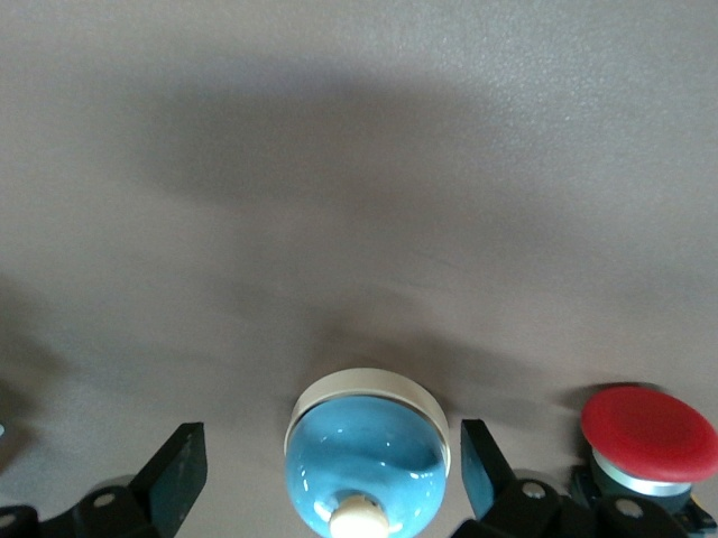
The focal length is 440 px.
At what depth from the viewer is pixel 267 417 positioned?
0.172m

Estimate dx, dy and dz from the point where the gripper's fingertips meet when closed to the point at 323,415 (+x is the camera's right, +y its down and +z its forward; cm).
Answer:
(-0.2, -1.1, -1.8)

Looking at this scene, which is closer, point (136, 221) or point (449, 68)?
point (449, 68)

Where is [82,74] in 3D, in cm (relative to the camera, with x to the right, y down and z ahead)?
(-8.5, -6.0, 13.1)

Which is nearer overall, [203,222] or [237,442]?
[203,222]

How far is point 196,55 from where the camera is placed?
12.6 cm

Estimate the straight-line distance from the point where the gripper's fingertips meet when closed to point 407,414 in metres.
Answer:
0.035

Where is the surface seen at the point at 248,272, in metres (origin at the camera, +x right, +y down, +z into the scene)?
(-0.039, 0.001, 0.150)

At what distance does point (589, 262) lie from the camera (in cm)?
13.6

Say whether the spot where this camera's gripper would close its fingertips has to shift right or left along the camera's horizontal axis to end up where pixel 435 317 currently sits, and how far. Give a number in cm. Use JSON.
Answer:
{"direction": "right", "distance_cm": 3.6}

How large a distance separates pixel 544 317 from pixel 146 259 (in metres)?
0.139

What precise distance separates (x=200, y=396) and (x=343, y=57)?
134 millimetres

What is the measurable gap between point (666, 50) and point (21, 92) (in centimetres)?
18.9

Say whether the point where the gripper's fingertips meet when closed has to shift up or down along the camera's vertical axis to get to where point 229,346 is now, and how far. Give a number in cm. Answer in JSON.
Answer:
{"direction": "up", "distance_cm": 3.1}

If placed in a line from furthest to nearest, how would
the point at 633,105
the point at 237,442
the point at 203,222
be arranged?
the point at 237,442 > the point at 203,222 > the point at 633,105

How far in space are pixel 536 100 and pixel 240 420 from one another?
6.10 inches

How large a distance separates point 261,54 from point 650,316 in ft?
0.480

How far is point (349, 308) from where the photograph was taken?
151 millimetres

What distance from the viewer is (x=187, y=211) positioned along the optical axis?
144 millimetres

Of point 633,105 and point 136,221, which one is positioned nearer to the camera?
point 633,105

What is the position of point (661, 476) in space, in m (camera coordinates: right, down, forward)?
(0.085, 0.059, 0.123)

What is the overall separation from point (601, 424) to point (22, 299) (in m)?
0.210

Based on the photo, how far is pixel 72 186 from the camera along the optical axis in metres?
0.145

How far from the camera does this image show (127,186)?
0.469 ft

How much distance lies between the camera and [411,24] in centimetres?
11.8

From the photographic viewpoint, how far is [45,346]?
6.70 inches

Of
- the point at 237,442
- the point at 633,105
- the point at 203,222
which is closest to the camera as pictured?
the point at 633,105
